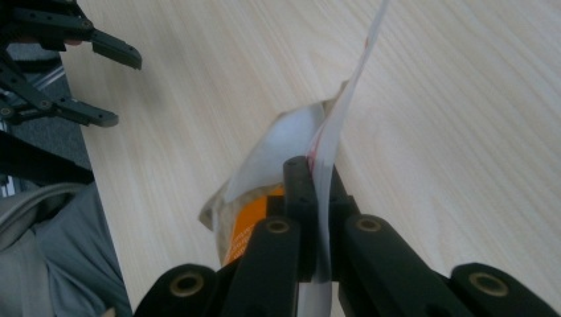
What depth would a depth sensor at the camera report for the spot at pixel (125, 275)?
Roughly 0.255 m from the viewpoint.

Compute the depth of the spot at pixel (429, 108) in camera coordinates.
Its depth is about 0.222 m.

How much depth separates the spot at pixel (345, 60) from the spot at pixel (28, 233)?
Close to 0.087 m.

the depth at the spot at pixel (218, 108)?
0.269 m or so.

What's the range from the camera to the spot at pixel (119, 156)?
Close to 0.282 m.

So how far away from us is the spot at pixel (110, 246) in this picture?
Roughly 0.330 m from the viewpoint.

